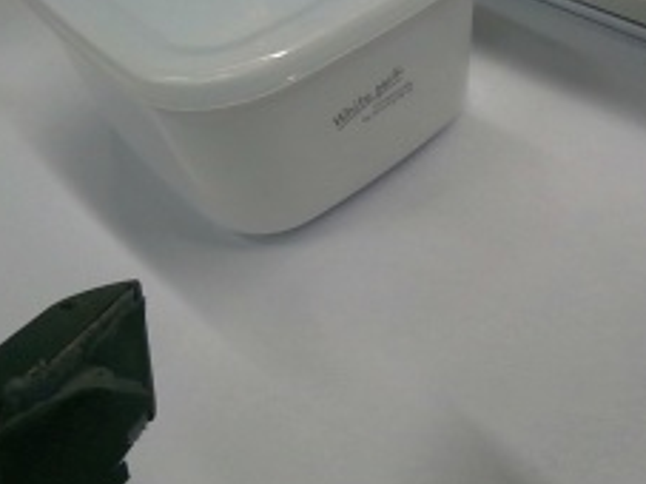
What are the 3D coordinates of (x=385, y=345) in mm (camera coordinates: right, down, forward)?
(17, 28, 167)

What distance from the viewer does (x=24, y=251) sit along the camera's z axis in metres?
0.213

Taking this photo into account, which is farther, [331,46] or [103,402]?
[331,46]

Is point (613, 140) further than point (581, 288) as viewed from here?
Yes

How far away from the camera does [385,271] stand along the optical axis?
0.183 meters

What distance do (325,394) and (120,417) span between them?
87 millimetres

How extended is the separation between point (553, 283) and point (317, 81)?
8.5 cm

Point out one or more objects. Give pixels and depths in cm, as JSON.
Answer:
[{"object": "container", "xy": [263, 58], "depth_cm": 14.3}]

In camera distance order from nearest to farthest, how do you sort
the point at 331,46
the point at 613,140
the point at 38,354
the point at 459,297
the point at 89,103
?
the point at 38,354, the point at 331,46, the point at 459,297, the point at 613,140, the point at 89,103

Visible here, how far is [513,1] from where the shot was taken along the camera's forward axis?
26.0cm

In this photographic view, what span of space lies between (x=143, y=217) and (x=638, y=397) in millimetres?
161

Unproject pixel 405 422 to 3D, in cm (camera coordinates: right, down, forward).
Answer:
(2.1, 4.6, 15.3)

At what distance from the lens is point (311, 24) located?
14.7 cm

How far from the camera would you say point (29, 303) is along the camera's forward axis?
19.9 centimetres

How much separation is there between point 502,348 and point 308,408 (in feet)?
0.175

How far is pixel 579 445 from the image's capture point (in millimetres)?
141

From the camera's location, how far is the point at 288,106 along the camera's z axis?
15.6cm

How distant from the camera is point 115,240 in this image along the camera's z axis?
21.0 cm
